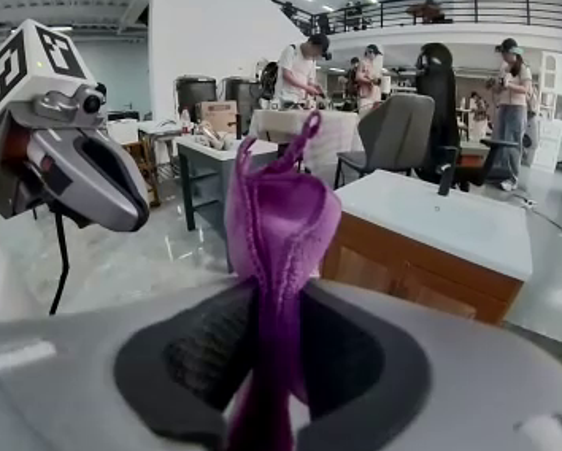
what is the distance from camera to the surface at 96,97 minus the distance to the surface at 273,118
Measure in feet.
Roughly -5.0 feet
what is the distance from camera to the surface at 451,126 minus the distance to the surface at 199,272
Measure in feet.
Roughly -1.6 feet
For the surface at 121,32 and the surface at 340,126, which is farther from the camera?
The surface at 121,32
